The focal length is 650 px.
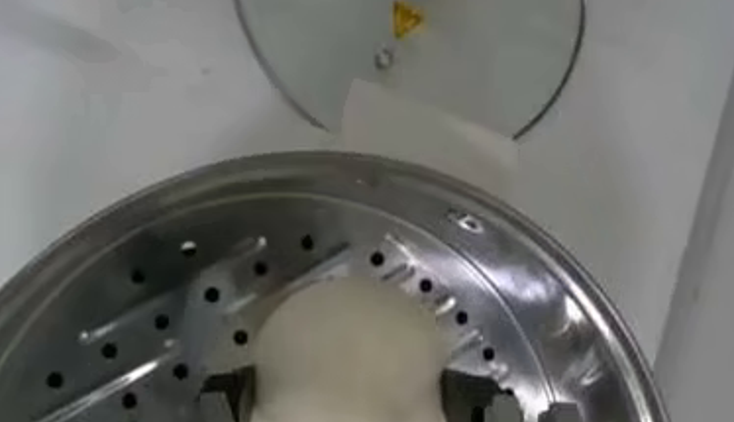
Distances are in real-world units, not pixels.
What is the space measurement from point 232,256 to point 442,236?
0.094m

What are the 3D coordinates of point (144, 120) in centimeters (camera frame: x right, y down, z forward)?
(-15.0, -6.0, 42.8)

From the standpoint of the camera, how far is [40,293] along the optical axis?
21.3 cm

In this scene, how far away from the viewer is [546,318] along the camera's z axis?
0.976ft

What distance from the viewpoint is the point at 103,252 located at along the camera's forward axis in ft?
0.764

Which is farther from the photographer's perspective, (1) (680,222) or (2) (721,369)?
(1) (680,222)

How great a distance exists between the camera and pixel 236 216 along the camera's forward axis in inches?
11.36

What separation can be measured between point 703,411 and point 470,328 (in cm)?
31.2

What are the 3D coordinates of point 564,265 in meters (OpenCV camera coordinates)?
(0.079, 0.022, 0.269)

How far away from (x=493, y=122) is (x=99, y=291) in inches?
13.71

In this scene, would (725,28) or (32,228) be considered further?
(725,28)

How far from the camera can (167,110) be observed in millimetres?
434

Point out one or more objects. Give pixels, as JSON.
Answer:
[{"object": "baozi", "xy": [346, 360]}]

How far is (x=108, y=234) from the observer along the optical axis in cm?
22.5

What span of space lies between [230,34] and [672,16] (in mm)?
399

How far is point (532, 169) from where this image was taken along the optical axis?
537mm

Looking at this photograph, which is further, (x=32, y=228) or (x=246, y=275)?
(x=32, y=228)

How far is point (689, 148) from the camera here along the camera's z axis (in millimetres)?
597
